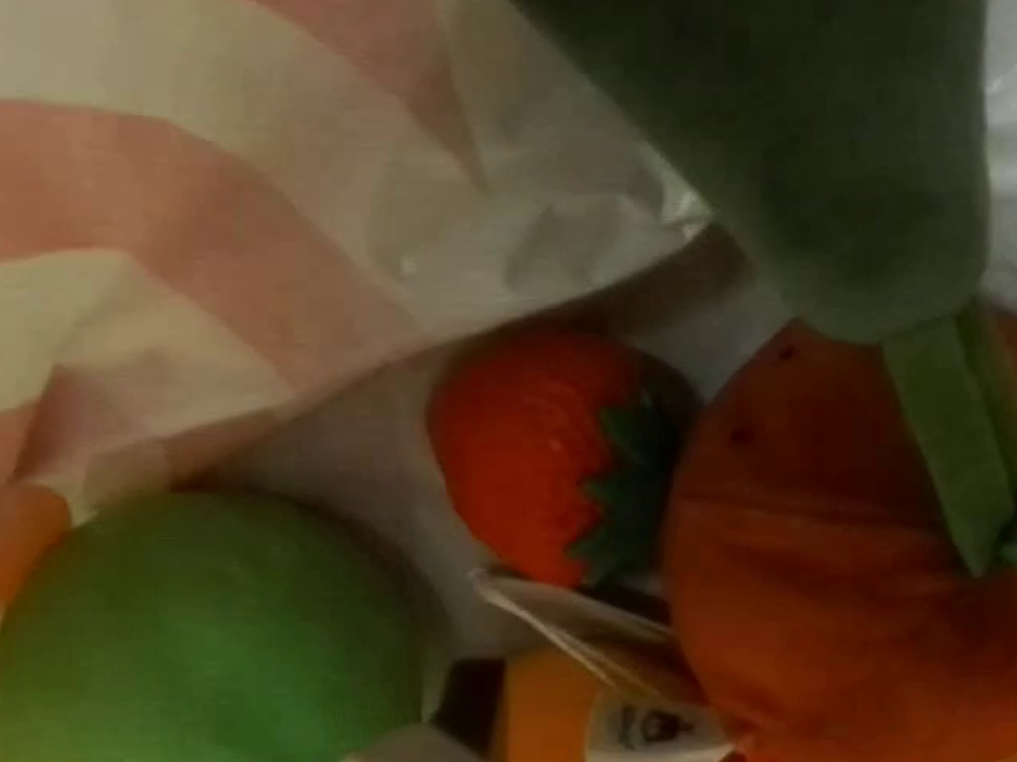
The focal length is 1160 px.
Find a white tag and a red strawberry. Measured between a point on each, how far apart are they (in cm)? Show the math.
White tag: at (633, 735), depth ~ 22.1 cm
Red strawberry: at (517, 454), depth ~ 20.4 cm
Offset across the image ~ 5.6 cm
Depth offset = 22.1 - 20.4 = 1.7 cm
Total distance = sqrt(offset across the image**2 + depth offset**2) = sqrt(5.6**2 + 1.7**2) = 5.9 cm
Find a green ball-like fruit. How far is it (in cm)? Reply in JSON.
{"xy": [203, 675], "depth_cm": 20.4}
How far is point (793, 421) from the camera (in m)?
0.18
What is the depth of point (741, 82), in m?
0.14
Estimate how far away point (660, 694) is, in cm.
21.9
